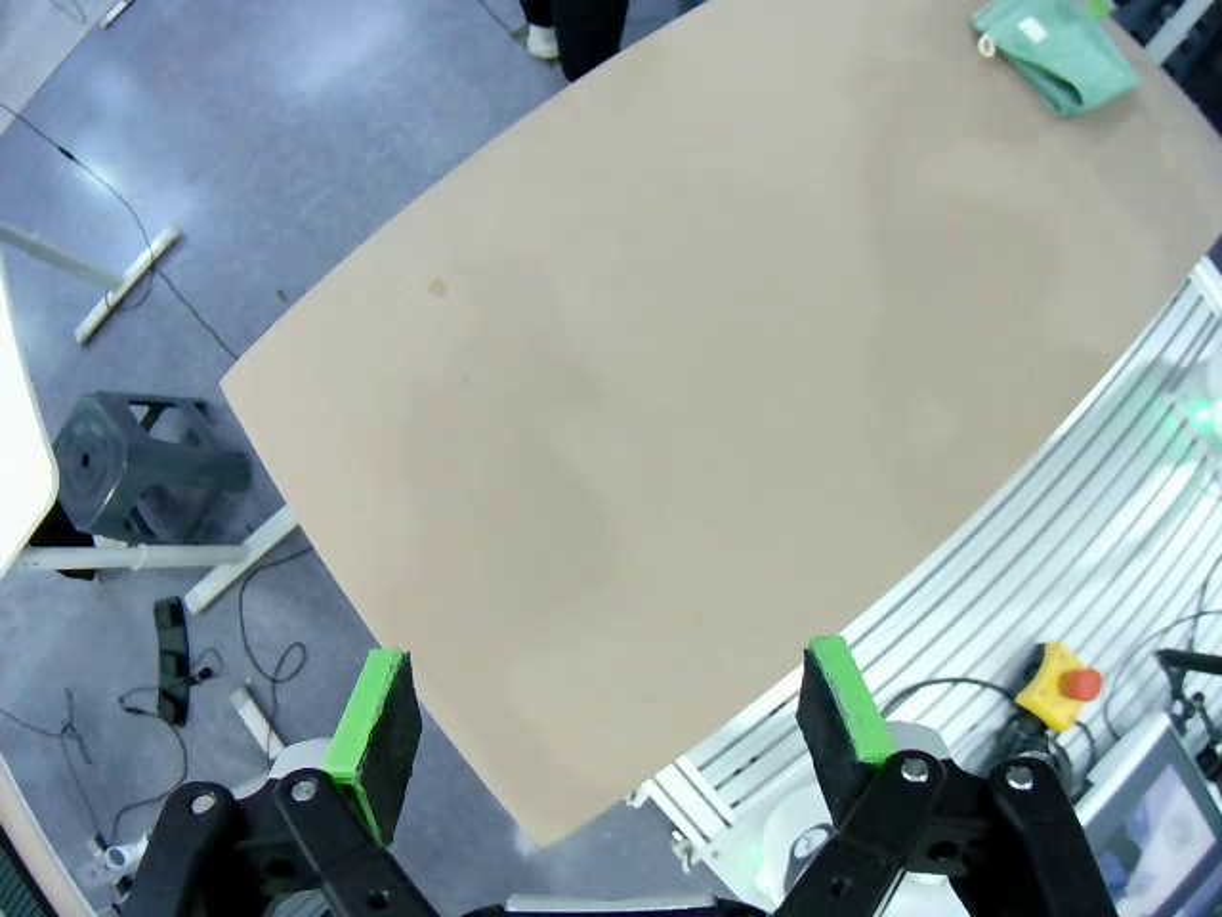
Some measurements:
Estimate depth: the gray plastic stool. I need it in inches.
Close to 49.3 inches.

